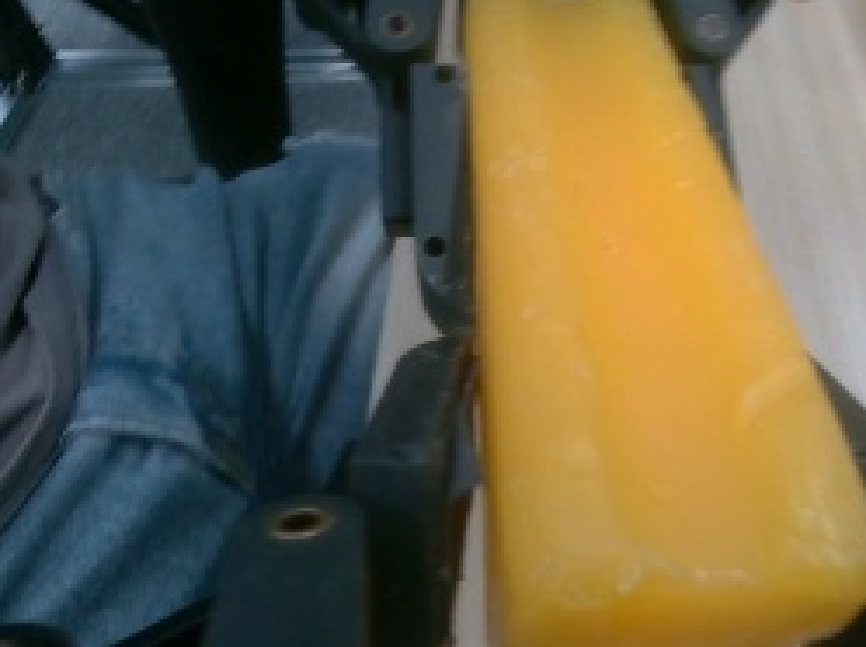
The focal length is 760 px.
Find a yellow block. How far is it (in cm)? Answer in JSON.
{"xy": [683, 558], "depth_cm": 6.2}
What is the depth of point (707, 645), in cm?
6.3
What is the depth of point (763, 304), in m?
0.077
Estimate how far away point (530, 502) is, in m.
0.066
